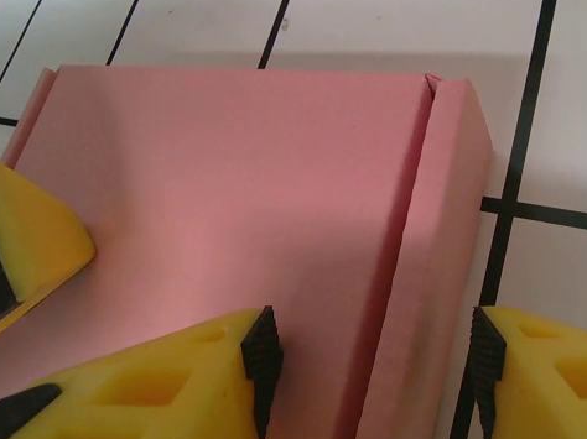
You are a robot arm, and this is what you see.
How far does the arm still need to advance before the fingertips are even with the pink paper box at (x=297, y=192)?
24 mm more.

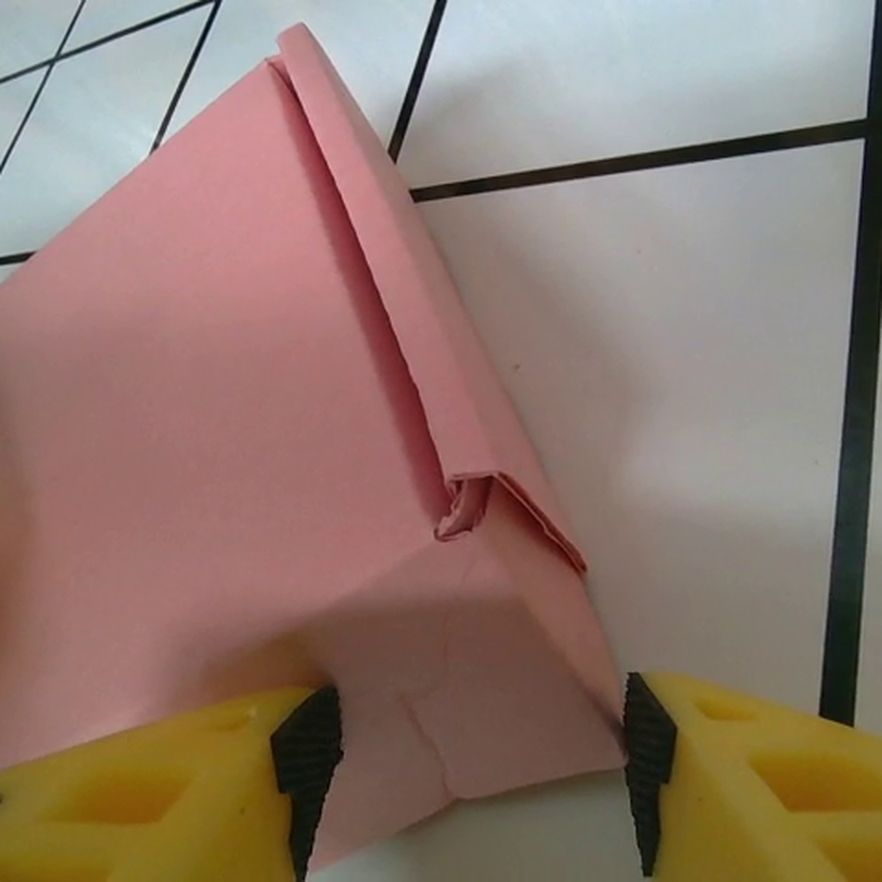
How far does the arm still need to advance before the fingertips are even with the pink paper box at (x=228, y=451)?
20 mm more.

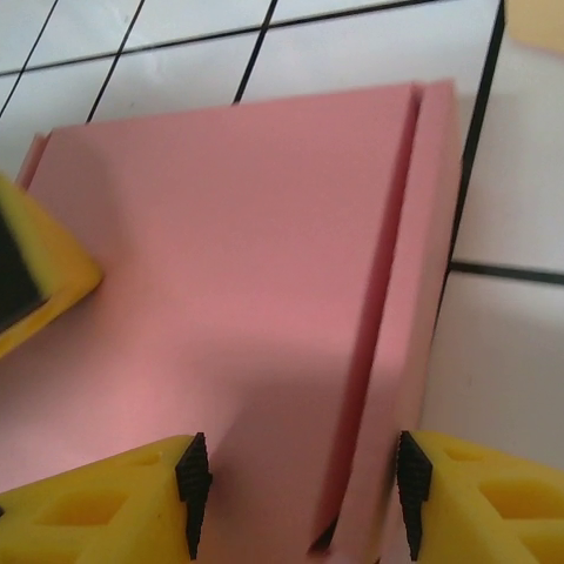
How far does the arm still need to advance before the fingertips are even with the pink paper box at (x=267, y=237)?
34 mm more.

